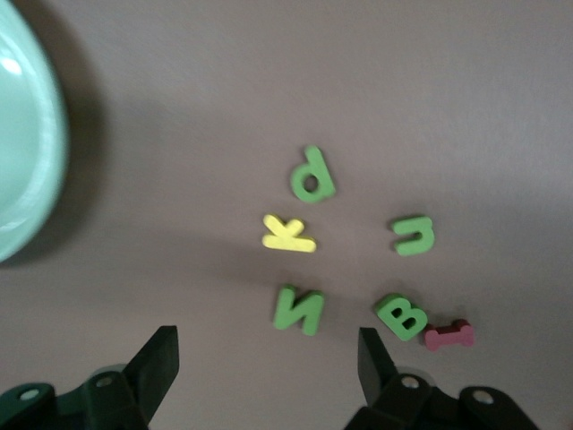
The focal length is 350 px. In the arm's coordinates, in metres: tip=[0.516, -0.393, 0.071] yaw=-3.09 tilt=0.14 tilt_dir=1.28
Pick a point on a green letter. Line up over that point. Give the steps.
Green letter: at (309, 306)
Spot straight below the gripper: (279, 283)
Gap right in the image ≈ 0.020 m
Gap up in the image ≈ -0.014 m
Image right, in the arm's axes = (cos(yaw), sin(yaw)) = (cos(-3.09), sin(-3.09)) = (-0.999, -0.052)
Image up, in the arm's axes = (-sin(yaw), cos(yaw)) = (0.052, -0.999)
Move = gap right × image right + gap up × image up = 0.020 × (-0.999, -0.052) + (-0.014) × (0.052, -0.999) = (-0.021, 0.013) m
New position = tip + move = (0.516, -0.393) + (-0.021, 0.013) = (0.495, -0.380) m
Length of the move = √((-0.021)² + 0.013²) = 0.025 m
Already lined up (within 0.02 m)? 0.025 ≥ 0.02, so no
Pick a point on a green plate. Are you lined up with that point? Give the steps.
Green plate: at (32, 112)
Spot straight below the gripper: (279, 283)
Gap right in the image ≈ -0.148 m
Gap up in the image ≈ 0.118 m
Image right, in the arm's axes = (cos(yaw), sin(yaw)) = (cos(-3.09), sin(-3.09)) = (-0.999, -0.052)
Image up, in the arm's axes = (-sin(yaw), cos(yaw)) = (0.052, -0.999)
Move = gap right × image right + gap up × image up = -0.148 × (-0.999, -0.052) + 0.118 × (0.052, -0.999) = (0.154, -0.110) m
New position = tip + move = (0.516, -0.393) + (0.154, -0.110) = (0.670, -0.503) m
Length of the move = √(0.154² + (-0.110)²) = 0.189 m
Lined up (within 0.02 m)? 0.189 ≥ 0.02, so no
